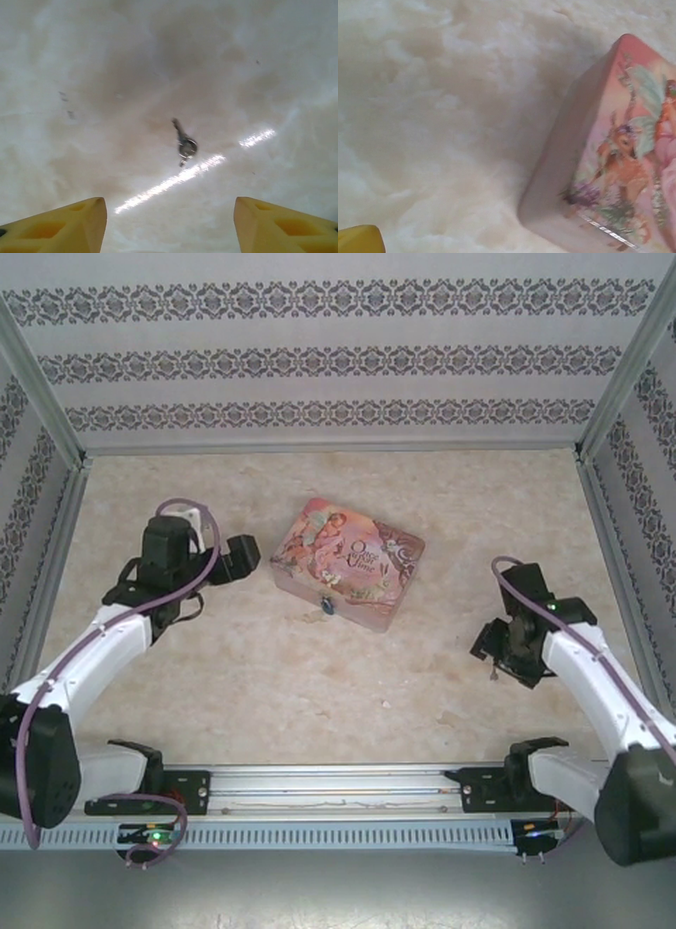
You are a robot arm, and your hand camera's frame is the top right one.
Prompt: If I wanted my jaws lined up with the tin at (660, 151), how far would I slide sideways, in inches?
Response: Should be 3.7 in to the right.

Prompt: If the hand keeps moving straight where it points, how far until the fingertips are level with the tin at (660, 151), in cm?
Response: Approximately 14.0 cm.

